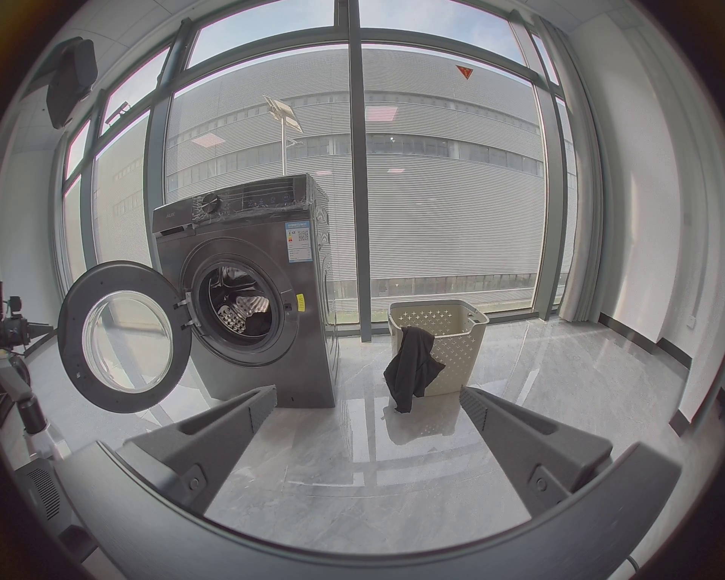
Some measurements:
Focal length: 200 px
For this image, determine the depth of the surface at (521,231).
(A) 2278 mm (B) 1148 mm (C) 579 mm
(B)
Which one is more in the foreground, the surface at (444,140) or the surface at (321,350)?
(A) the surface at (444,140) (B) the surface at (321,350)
(B)
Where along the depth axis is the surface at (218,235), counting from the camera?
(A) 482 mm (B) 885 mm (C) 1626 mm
(A)
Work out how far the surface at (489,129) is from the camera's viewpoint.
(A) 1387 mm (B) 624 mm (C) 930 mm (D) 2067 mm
(C)
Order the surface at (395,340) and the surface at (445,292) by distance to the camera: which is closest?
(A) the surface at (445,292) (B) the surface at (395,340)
(B)
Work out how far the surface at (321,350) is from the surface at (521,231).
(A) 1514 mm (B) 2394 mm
(A)
